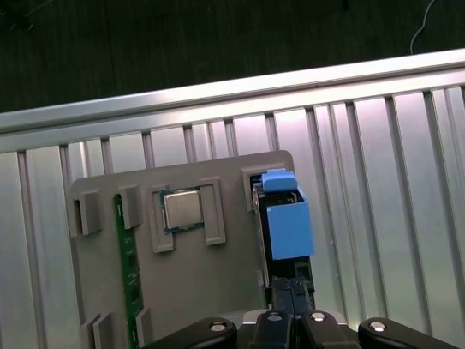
Tell me the width of the square processor chip in the real world. Answer in a sentence.

The real-world width of the square processor chip is close to 33 mm.

Need depth of the green memory stick from the camera. Answer in a sentence.

From where the picture was taken, the green memory stick is about 287 mm away.

Tell me how far into the scene the slatted metal table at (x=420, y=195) sits, measured from the camera. Answer in a sentence.

The slatted metal table appears at a camera distance of 329 mm.

Tell me: the grey holder plate or the disk, which is nearer the camera? Answer in a sentence.

Measured from the camera, the closer of the grey holder plate and the disk is the disk.

